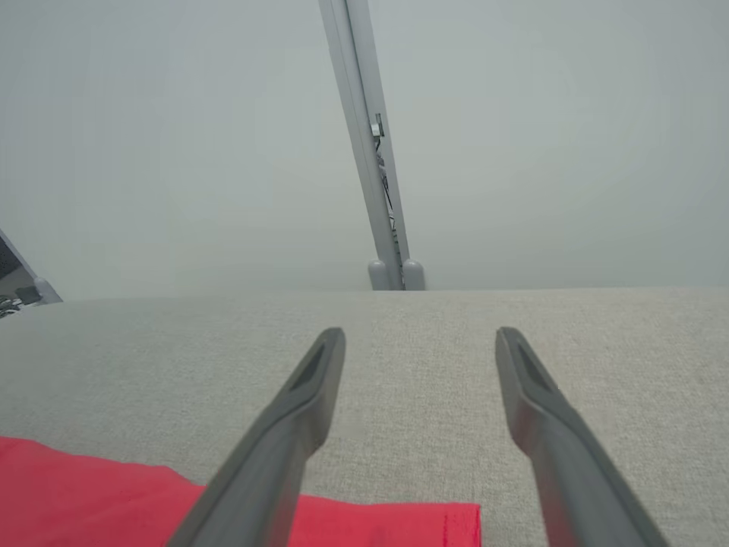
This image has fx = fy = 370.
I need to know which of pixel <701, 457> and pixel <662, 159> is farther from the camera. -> pixel <662, 159>
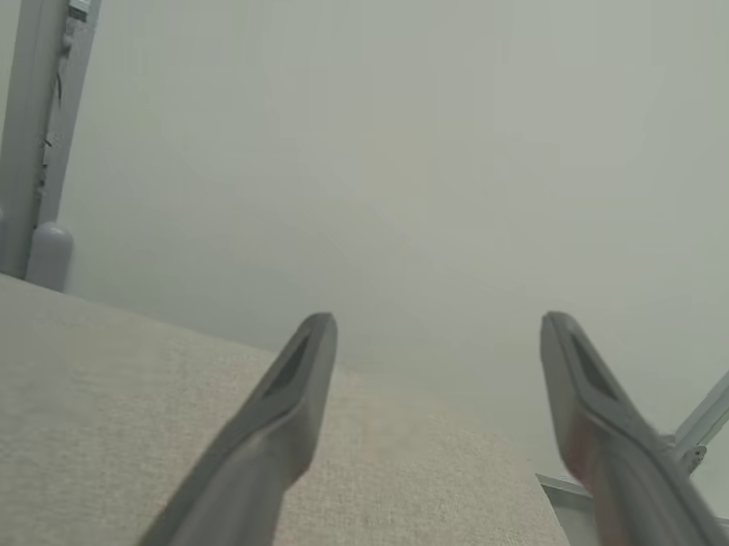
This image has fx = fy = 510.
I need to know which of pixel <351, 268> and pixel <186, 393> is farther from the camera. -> pixel <351, 268>
